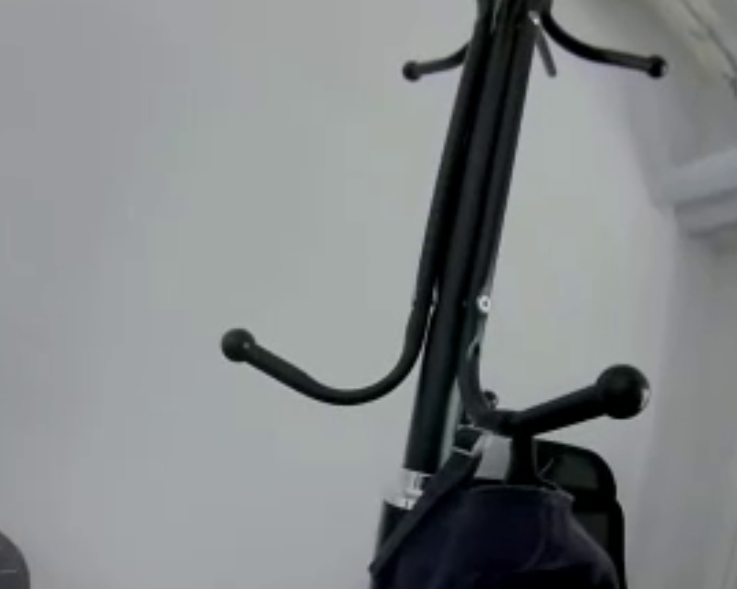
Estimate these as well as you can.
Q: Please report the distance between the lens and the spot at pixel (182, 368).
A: 30.7 inches
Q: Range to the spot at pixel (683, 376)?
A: 49.6 inches
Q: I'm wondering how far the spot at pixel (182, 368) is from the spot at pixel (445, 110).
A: 34.2 inches
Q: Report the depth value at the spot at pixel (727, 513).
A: 34.8 inches
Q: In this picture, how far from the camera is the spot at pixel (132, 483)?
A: 27.7 inches
